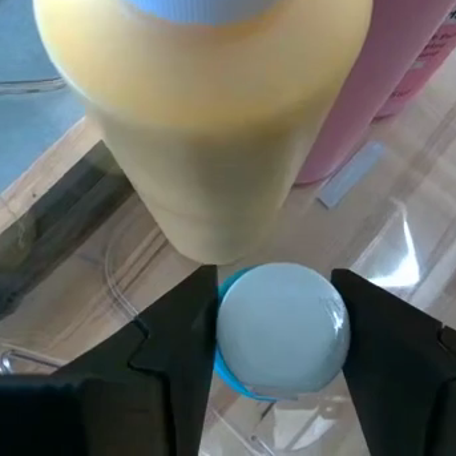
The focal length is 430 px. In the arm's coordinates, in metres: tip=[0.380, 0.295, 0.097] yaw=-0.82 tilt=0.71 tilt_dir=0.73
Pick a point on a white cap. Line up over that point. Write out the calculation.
White cap: at (282, 335)
Spot straight below the gripper: (276, 295)
Offset right in the picture ~ -0.002 m
Offset up in the picture ~ -0.012 m
Picture right, in the arm's axes = (cos(yaw), sin(yaw)) = (cos(-0.82), sin(-0.82)) = (0.682, -0.731)
Picture up, in the arm's axes = (-sin(yaw), cos(yaw)) = (0.731, 0.682)
Move = offset right * picture right + offset up * picture up = -0.002 * (0.682, -0.731) + (-0.012) * (0.731, 0.682) = (-0.010, -0.007) m
New position = tip + move = (0.380, 0.295) + (-0.010, -0.007) = (0.370, 0.288) m
Distance to move = sqrt((-0.010)**2 + (-0.007)**2) = 0.012 m
Already lined up (within 0.02 m)? 0.012 < 0.02, so yes
